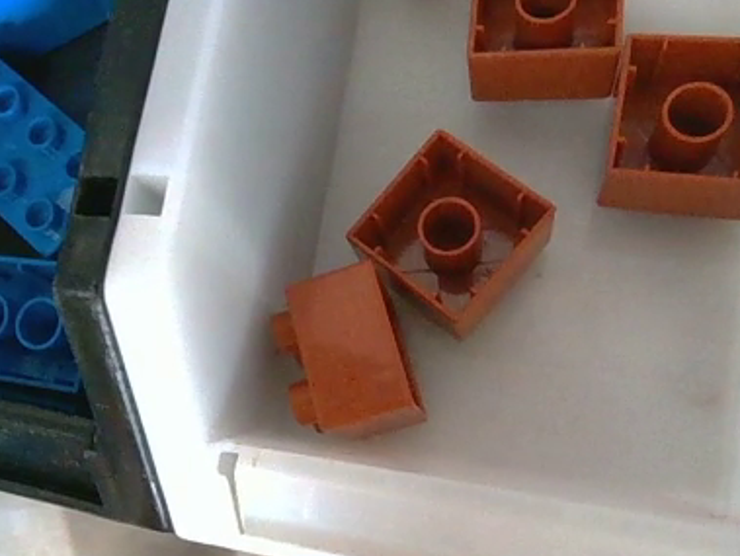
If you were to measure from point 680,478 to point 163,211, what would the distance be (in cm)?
12.2

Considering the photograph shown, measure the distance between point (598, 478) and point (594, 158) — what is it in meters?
0.074

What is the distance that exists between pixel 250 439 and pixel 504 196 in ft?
0.247

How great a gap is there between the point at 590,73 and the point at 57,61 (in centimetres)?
15.2

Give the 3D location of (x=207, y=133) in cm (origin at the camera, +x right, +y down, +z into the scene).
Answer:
(-2.7, -2.4, 12.9)

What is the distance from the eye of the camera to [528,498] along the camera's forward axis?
132 mm

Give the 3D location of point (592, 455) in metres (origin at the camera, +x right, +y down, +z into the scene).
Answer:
(0.049, 0.039, 0.172)

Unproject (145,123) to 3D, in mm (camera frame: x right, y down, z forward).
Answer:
(-37, -25, 126)

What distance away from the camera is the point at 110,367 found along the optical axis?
128 mm

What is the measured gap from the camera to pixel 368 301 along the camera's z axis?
15.7 cm

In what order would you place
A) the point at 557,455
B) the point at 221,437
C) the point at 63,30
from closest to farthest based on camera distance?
the point at 221,437
the point at 557,455
the point at 63,30

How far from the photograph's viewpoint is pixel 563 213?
189 mm

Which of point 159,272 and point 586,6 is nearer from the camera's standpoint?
point 159,272

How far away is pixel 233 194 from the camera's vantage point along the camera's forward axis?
0.141 meters

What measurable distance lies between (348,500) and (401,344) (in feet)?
0.124

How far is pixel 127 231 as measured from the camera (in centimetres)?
12.1

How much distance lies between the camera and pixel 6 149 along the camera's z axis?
199 millimetres

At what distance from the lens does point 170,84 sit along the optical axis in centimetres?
12.7

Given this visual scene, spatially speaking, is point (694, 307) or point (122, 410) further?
point (694, 307)

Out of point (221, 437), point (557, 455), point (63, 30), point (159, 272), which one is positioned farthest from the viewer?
point (63, 30)

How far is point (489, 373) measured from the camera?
0.593 ft

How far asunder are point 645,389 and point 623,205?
0.136ft
